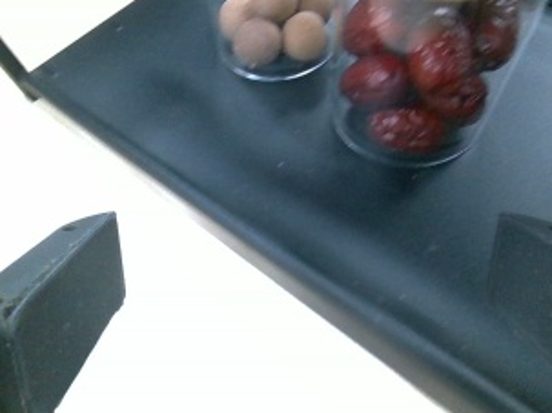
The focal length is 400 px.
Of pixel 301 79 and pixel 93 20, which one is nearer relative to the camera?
pixel 301 79

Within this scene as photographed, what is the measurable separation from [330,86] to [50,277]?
0.512 feet

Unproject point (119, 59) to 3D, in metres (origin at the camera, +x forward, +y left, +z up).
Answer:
(0.216, 0.087, 0.082)

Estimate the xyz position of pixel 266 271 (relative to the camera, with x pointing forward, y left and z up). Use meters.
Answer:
(0.153, 0.004, -0.025)

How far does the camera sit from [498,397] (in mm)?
116

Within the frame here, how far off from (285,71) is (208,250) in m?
0.094

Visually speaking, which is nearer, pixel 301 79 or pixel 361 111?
pixel 361 111

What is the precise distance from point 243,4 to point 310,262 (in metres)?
0.112

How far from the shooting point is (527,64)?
0.609 ft

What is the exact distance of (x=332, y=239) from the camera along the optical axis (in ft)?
0.488

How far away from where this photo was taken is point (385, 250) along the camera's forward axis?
0.145 metres

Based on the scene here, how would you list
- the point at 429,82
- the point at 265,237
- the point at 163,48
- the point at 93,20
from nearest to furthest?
the point at 429,82
the point at 265,237
the point at 163,48
the point at 93,20

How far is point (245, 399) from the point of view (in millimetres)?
131

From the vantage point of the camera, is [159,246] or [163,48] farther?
[163,48]

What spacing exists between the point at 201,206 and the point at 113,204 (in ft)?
0.153

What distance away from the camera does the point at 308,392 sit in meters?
0.130

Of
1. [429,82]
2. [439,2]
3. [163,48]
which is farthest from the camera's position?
[163,48]

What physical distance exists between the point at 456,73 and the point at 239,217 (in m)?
0.090

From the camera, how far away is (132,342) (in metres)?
0.143

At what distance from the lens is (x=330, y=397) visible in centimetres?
12.9

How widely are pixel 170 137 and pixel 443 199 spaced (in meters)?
0.121

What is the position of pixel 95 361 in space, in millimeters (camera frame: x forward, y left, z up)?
(141, 65, -56)

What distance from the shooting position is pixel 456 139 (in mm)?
153
